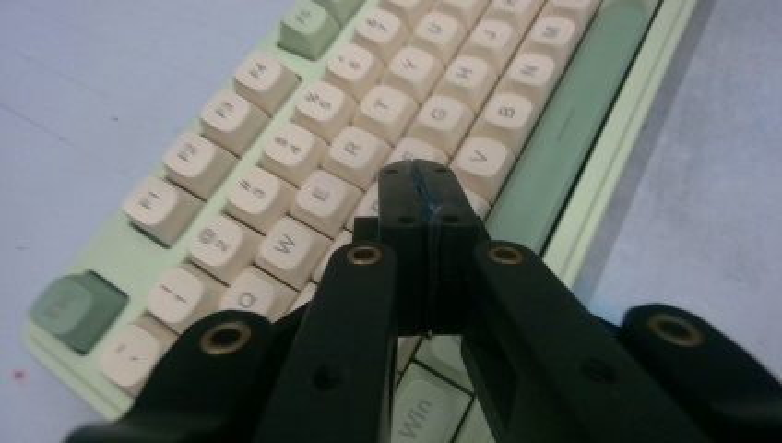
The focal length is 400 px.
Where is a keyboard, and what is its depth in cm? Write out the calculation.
Pixel: (500, 87)
Endpoints: (88, 244), (663, 75)
Span in pixels = sqrt((663 - 88)**2 + (244 - 75)**2) = 599 px
Real span ~ 20.2 cm
Depth = focal length * real span / span in pixels = 400 * 20.2 / 599 = 13.5 cm
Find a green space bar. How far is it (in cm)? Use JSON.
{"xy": [539, 185], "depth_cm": 11.7}
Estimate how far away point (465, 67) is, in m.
0.137
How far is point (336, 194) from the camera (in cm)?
12.4
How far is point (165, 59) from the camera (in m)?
0.212
